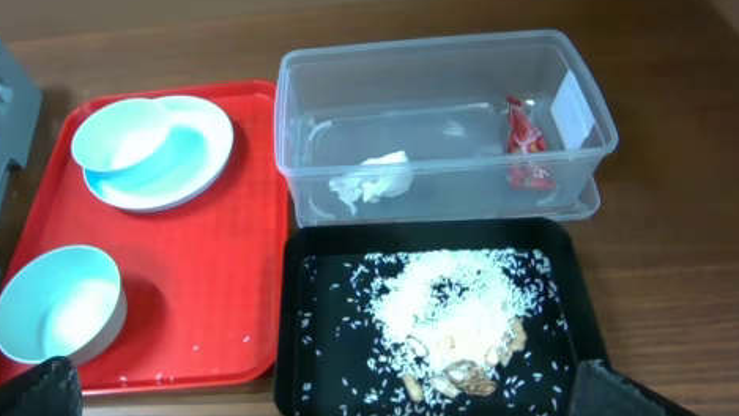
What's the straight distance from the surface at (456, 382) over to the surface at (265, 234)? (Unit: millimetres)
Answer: around 240 mm
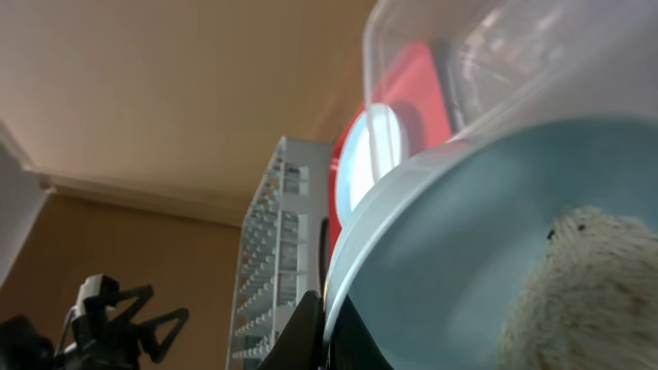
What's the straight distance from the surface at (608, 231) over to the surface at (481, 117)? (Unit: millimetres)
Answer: around 193 mm
